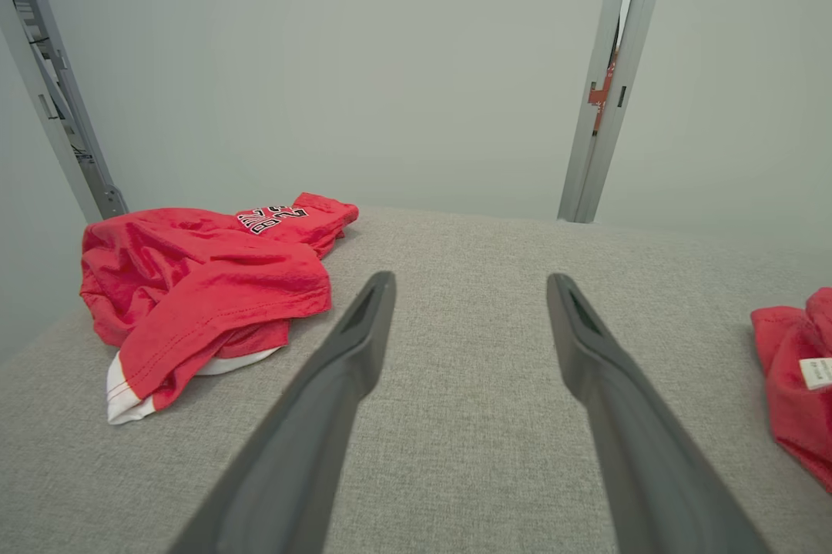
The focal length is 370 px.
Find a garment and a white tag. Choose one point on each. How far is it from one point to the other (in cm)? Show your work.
Garment: at (200, 278), depth ~ 24.5 cm
White tag: at (823, 370), depth ~ 19.6 cm
Gap across the image ~ 37.5 cm
Depth gap = 24.5 - 19.6 = 4.9 cm
Total distance = sqrt(gap across the image**2 + depth gap**2) = sqrt(37.5**2 + 4.9**2) = 37.8 cm
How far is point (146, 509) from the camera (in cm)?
16.9
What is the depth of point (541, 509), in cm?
17.8
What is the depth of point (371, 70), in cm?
65.1
